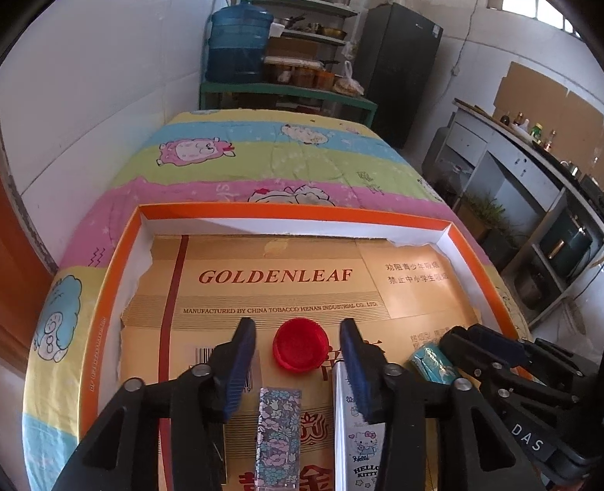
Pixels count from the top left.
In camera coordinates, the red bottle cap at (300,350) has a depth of 0.120 meters.
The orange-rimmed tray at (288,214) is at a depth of 0.187 meters.
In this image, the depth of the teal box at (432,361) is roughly 0.122 meters.
